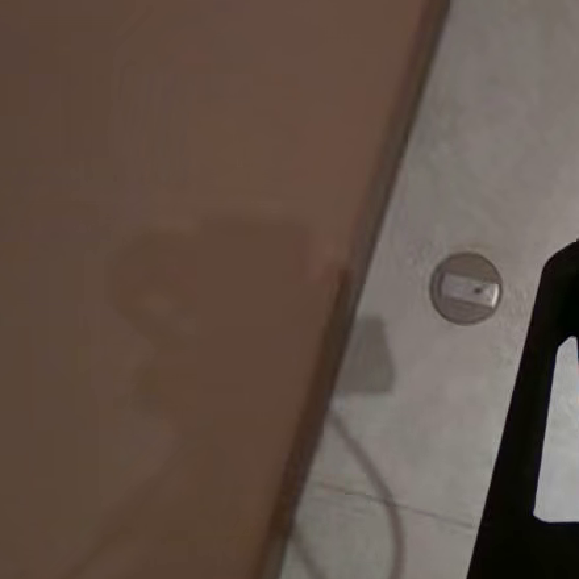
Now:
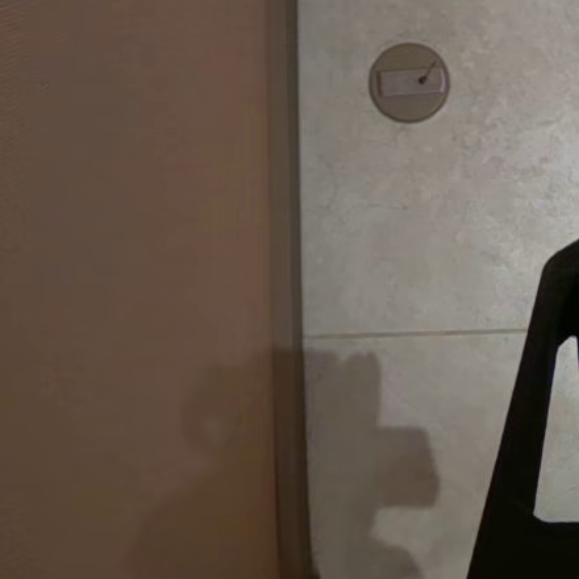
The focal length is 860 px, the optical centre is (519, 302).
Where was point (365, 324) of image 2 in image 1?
[363, 485]
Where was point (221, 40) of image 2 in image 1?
[322, 246]
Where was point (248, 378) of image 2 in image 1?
[251, 525]
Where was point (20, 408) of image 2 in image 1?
out of view
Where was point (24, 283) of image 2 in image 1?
[116, 511]
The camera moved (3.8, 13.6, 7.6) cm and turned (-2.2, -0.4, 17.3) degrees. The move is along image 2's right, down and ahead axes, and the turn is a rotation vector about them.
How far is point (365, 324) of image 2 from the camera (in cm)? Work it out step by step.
Match in image 1: (363, 485)
Lens distortion: small
With the camera's turn undone = (363, 485) rotated by (2.2, 0.4, -17.3) degrees = (426, 488)
Parallax in y = 488 - 324 = 164 px
Pixels from centre = 488 - 302 = 186 px
Depth = (focal length * move down - pixels from centre * move ahead) / parallax = (860 * 13.6 - 186 * 7.6) / 164 = (11696 - 1413.6) / 164 = 10282.4 / 164 = 62.7 cm
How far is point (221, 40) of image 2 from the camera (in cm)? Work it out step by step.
Match in image 1: (322, 246)
Lens distortion: small
With the camera's turn undone = (322, 246) rotated by (2.2, 0.4, -17.3) degrees = (315, 274)
Parallax in y = 274 - 40 = 234 px
Pixels from centre = 274 - 302 = -28 px
Depth = (focal length * move down - pixels from centre * move ahead) / parallax = (860 * 13.6 - (-28) * 7.6) / 234 = (11696 - (-212.8)) / 234 = 11908.8 / 234 = 50.9 cm
